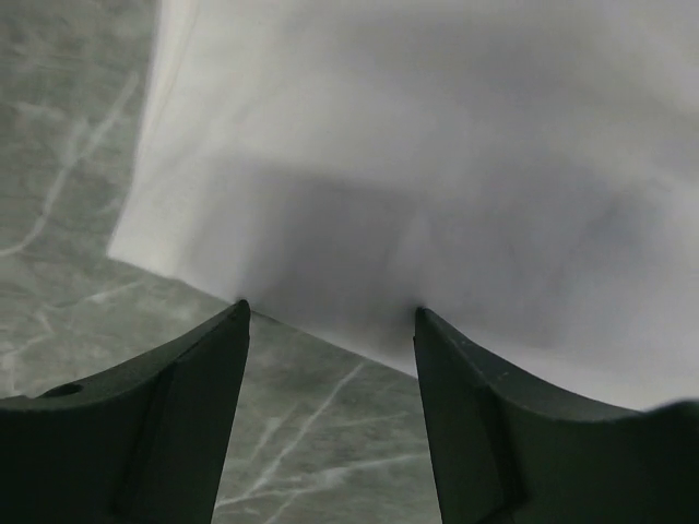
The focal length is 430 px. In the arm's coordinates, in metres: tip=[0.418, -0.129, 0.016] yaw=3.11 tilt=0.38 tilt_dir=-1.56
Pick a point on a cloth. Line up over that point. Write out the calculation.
Cloth: pixel (357, 163)
Spot straight below the gripper: (332, 305)
Error right in the image ≈ 0.008 m
Error up in the image ≈ 0.052 m
Image right, in the arm's axes = (cos(yaw), sin(yaw)) = (cos(3.11), sin(3.11)) = (-1.000, 0.032)
Image up, in the arm's axes = (-sin(yaw), cos(yaw)) = (-0.032, -1.000)
Move = error right × image right + error up × image up = 0.008 × (-1.000, 0.032) + 0.052 × (-0.032, -1.000) = (-0.010, -0.052) m
New position = tip + move = (0.418, -0.129) + (-0.010, -0.052) = (0.408, -0.181) m
Length of the move = √((-0.010)² + (-0.052)²) = 0.053 m
Already lined up (within 0.02 m)? 0.053 ≥ 0.02, so no
